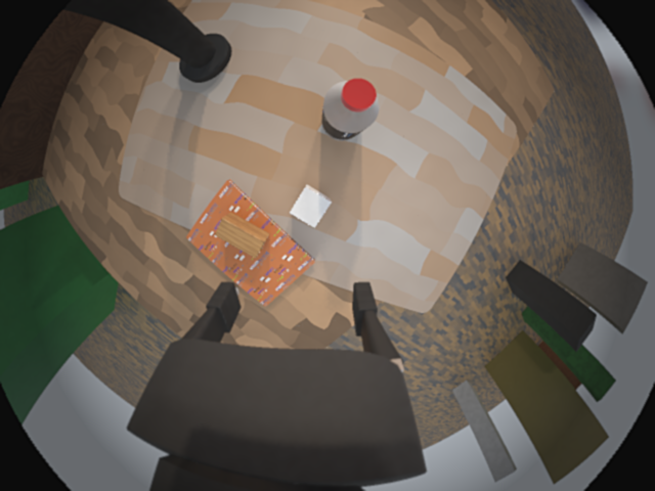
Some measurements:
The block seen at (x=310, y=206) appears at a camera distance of 29.4 cm.
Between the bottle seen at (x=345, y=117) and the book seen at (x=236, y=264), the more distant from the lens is the book.
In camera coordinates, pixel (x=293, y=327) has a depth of 41.1 cm.
